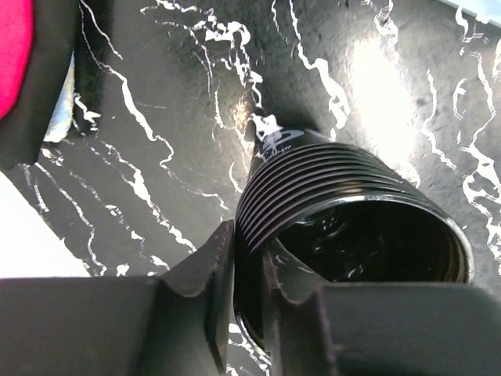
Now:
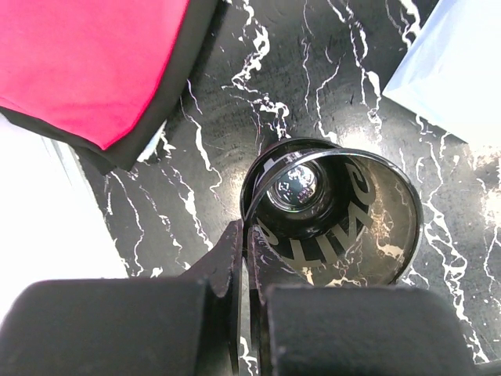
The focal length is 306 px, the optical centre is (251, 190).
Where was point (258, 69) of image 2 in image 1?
out of view
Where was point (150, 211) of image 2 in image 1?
[93, 201]
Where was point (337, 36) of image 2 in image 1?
out of view
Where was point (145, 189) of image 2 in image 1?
[77, 175]
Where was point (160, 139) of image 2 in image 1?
[76, 106]
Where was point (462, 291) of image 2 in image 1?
on the gripper
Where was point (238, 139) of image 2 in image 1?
[183, 89]
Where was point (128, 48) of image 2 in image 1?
out of view
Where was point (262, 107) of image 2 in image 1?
[208, 34]
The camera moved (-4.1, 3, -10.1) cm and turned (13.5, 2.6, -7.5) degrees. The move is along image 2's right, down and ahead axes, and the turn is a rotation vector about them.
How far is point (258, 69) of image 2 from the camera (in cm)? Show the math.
Same point in image 1: out of view, so can't triangulate
Depth ≈ 32.5 cm
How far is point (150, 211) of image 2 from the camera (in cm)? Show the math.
Same point in image 1: (93, 201)
Lens distortion: small
Without the rotation = (93, 201) rotated by (-13.5, -2.6, 7.5) degrees = (65, 253)
Shift in x = 65 − 150 = -85 px
Pixels from centre = 65 − 251 = -186 px
Depth = (focal length × move right − pixels from centre × move ahead) ÷ shift = (306 × (-4.1) − (-186) × (-10.1)) ÷ (-85) = (-1254.6 − 1878.6) ÷ (-85) = -3133.2 ÷ (-85) = 36.9 cm
